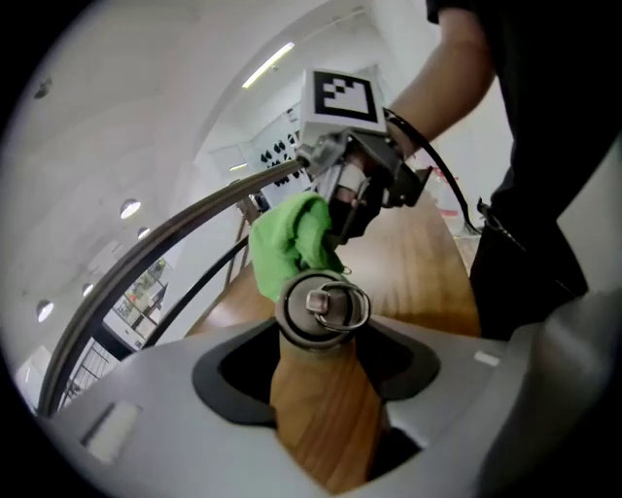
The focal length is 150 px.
- How much further from the lens than the spot at pixel (184, 228) is the spot at pixel (210, 233)?
- 1364 mm
- What's the straight distance from the spot at pixel (261, 166) over to the spot at pixel (238, 317)?
- 4367 mm
- The spot at pixel (261, 166) is how far from the camera?
- 3686 mm
